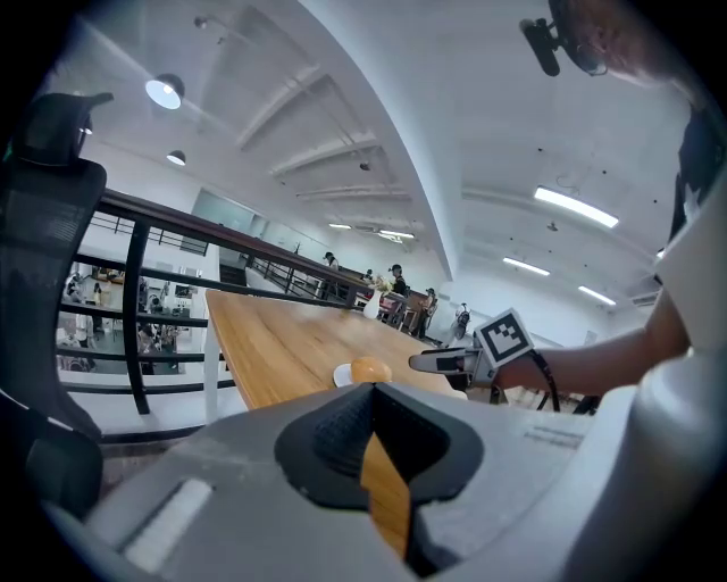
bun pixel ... [369, 370]
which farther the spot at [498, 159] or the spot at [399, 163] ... The spot at [498, 159]
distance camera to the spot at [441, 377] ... 0.56 metres
